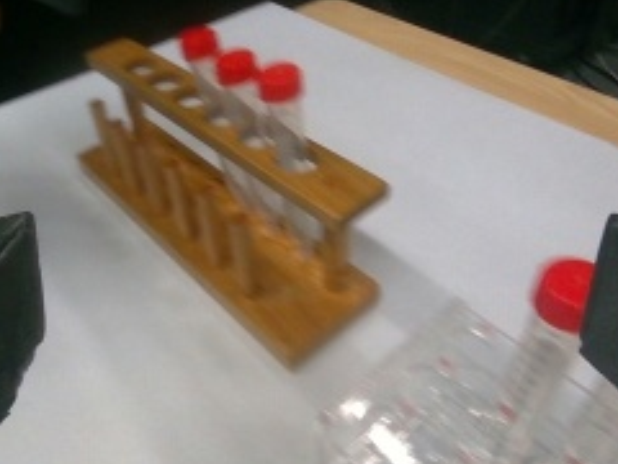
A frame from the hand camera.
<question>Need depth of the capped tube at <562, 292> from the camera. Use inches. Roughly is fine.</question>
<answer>~6 in</answer>
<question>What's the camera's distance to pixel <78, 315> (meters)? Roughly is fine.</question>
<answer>~0.32 m</answer>
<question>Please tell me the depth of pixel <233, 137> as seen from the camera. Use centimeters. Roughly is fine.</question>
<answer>~29 cm</answer>
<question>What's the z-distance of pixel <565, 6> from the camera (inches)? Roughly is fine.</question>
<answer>~59 in</answer>
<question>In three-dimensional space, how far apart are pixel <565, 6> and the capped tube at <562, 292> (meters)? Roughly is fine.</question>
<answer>~1.59 m</answer>
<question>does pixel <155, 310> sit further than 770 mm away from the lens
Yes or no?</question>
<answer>no</answer>
